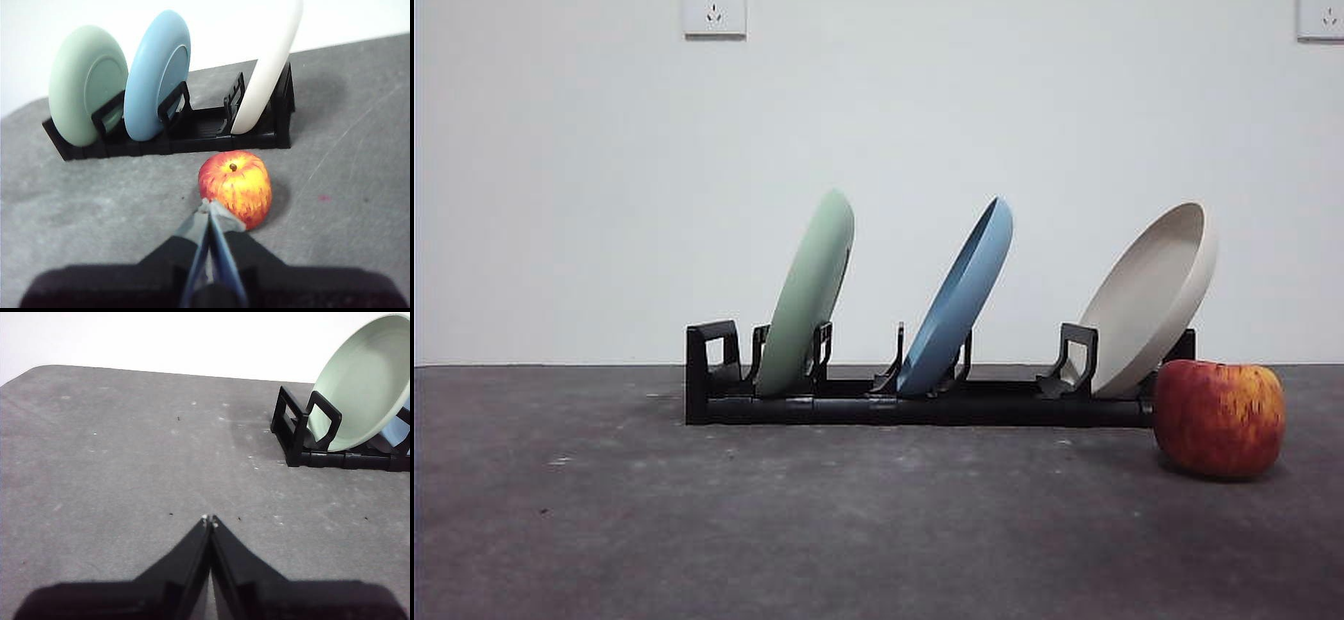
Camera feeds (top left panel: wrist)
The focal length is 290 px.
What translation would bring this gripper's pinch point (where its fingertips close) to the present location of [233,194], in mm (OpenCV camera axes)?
(20, 10, 114)

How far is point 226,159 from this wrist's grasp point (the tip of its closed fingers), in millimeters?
149

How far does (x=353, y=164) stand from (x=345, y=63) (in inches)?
12.87

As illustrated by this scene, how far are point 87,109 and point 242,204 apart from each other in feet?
0.992

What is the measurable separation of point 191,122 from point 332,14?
42.2 cm

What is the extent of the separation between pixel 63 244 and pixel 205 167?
0.198 m

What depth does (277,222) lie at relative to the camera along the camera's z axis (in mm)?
283

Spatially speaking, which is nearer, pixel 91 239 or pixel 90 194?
pixel 91 239

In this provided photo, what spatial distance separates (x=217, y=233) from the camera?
10.3 cm

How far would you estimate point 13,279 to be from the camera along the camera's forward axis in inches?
12.13

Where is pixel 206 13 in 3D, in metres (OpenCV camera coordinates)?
(-0.009, -0.342, 0.714)

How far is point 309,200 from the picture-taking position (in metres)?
0.295

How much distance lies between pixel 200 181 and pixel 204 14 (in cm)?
57.9

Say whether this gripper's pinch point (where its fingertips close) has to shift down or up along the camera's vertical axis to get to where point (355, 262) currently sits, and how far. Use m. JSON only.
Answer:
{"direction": "down", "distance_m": 0.060}

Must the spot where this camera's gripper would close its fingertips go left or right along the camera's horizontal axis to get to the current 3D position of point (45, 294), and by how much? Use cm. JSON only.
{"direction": "left", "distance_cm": 3.0}

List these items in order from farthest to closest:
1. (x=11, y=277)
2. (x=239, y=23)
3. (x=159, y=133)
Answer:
(x=239, y=23), (x=159, y=133), (x=11, y=277)

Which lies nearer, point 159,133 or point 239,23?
point 159,133

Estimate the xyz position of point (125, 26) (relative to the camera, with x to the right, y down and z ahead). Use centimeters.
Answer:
(-22.8, -34.2, 78.1)

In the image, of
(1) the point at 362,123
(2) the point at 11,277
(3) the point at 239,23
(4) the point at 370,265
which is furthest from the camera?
(3) the point at 239,23

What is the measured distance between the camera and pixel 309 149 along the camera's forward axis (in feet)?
1.201

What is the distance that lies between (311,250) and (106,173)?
321 mm

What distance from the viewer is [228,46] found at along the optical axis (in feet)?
2.443

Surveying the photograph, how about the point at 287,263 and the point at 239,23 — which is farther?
the point at 239,23

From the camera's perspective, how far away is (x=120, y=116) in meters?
0.519

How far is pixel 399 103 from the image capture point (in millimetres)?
399

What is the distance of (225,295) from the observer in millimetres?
91

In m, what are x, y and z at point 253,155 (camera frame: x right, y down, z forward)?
(0.043, 0.002, 0.280)
